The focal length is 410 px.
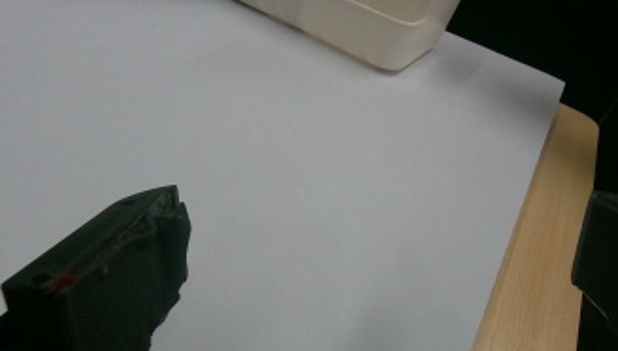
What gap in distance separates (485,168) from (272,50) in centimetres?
20.9

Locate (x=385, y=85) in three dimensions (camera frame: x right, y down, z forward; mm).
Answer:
(69, -80, 365)

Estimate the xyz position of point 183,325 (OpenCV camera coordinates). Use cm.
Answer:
(-5.1, 6.1, 16.8)

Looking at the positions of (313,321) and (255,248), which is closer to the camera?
(313,321)

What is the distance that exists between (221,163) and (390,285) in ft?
0.395

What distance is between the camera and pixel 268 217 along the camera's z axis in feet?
0.726

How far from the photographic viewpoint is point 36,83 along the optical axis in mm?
269

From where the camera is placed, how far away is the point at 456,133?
33.0 cm

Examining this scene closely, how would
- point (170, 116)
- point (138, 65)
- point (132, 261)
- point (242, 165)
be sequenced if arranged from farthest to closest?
point (138, 65)
point (170, 116)
point (242, 165)
point (132, 261)

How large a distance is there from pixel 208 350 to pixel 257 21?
1.086ft

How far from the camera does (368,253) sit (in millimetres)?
215

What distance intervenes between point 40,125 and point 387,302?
213 millimetres

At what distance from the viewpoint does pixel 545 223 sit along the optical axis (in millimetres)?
292

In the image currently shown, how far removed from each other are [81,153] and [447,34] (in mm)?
437

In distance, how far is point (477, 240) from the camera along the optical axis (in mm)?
239

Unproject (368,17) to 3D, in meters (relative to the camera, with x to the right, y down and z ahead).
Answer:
(0.052, -0.135, 0.354)

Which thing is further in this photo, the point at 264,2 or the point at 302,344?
the point at 264,2

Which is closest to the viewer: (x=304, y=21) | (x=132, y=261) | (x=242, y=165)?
(x=132, y=261)

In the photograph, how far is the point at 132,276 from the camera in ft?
0.234

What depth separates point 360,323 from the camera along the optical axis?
183 millimetres

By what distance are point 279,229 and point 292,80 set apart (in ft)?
0.530

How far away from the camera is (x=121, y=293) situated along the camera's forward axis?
6.8 centimetres

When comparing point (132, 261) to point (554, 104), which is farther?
point (554, 104)
